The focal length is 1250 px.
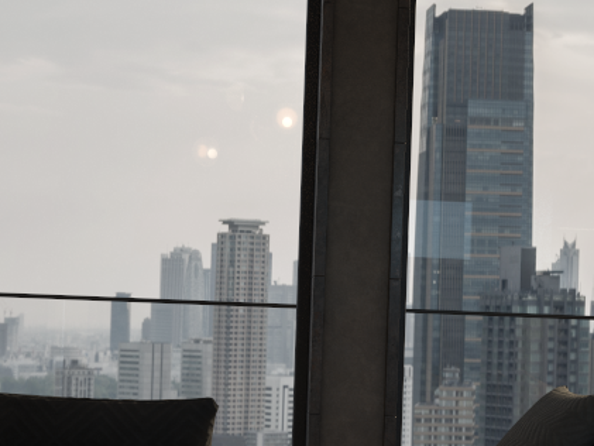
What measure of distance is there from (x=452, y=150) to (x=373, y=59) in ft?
1.93

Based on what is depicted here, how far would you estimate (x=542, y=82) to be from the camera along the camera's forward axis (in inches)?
232

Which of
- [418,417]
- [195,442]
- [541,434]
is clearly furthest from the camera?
[418,417]

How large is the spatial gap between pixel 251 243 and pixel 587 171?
1616mm

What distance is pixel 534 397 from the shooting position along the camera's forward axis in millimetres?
5720

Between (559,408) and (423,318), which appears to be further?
(423,318)

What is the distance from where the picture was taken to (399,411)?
5653 mm

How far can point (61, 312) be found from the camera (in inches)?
224

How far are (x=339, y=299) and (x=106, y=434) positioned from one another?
12.0 ft

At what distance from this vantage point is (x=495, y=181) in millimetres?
5829

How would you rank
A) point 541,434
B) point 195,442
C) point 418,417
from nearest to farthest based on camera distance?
point 195,442
point 541,434
point 418,417

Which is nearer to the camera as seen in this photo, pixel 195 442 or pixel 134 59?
pixel 195 442

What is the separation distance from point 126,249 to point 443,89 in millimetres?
1635

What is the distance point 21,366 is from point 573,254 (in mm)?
2577

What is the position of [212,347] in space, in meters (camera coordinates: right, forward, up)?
(-0.38, 5.70, -0.57)

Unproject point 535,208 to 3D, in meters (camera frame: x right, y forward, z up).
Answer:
(1.12, 5.82, 0.07)

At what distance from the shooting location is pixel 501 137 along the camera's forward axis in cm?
585

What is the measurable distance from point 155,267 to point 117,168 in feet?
1.56

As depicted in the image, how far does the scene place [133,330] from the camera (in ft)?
18.7

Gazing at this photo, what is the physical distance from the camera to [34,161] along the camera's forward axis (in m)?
5.77

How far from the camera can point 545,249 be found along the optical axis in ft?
19.0

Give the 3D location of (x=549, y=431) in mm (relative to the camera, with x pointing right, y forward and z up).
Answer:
(605, 2926, -498)

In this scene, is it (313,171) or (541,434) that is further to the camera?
(313,171)
